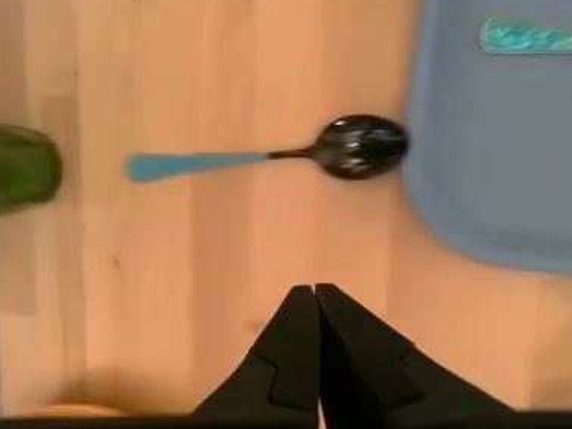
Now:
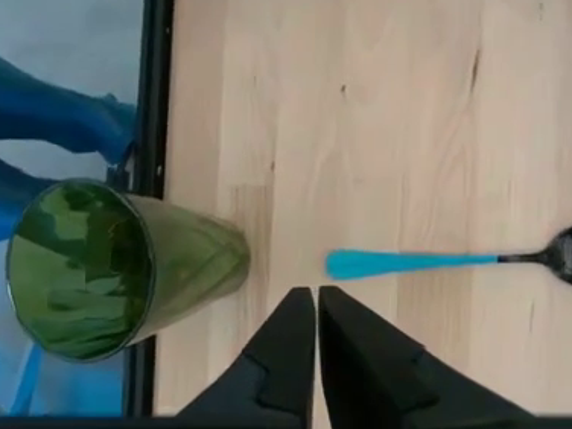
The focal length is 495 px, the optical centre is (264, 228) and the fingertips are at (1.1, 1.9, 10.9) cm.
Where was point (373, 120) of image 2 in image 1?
[163, 25]
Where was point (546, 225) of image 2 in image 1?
[313, 122]
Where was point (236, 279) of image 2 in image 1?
[49, 187]
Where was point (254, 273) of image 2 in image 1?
[67, 181]
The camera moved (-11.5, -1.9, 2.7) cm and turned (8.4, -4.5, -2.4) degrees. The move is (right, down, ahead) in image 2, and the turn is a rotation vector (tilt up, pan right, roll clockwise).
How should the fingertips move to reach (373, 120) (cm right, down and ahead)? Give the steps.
In image 1: (163, 25)
Lens distortion: small
Without the rotation = (163, 25) rotated by (-8.4, 4.5, 2.4) degrees = (213, 104)
Parallax in x = 213 - 373 = -160 px
Pixels from centre = 213 - 264 = -51 px
Depth = (focal length · move right - pixels from centre · move ahead) / parallax = (495 · (-11.5) - (-51) · 2.7) / (-160) = (-5692.5 - (-137.7)) / (-160) = -5554.8 / (-160) = 34.7 cm
Right of the camera = (x - centre x) · depth / focal length = (373 - 264) · 34.7 / 495 = 7.6 cm
Down from the camera = (y - centre y) · depth / focal length = (120 - 228) · 34.7 / 495 = -7.6 cm
Offset = (right, down, depth) - fingertips = (7.6, -7.6, 34.7) - (1.1, 1.9, 10.9) = (6.5, -9.5, 23.8) cm
Between the fingers? no
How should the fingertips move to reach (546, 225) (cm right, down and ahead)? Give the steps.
In image 1: (313, 122)
Lens distortion: small
Without the rotation = (313, 122) rotated by (-8.4, 4.5, 2.4) degrees = (354, 198)
Parallax in x = 354 - 546 = -192 px
Pixels from centre = 354 - 264 = 90 px
Depth = (focal length · move right - pixels from centre · move ahead) / parallax = (495 · (-11.5) - 90 · 2.7) / (-192) = (-5692.5 - 243) / (-192) = -5935.5 / (-192) = 30.9 cm
Right of the camera ≈ 17.8 cm
Down from the camera ≈ -0.2 cm
Offset = (right, down, depth) - fingertips = (17.8, -0.2, 30.9) - (1.1, 1.9, 10.9) = (16.7, -2.1, 20.0) cm
Between the fingers? no
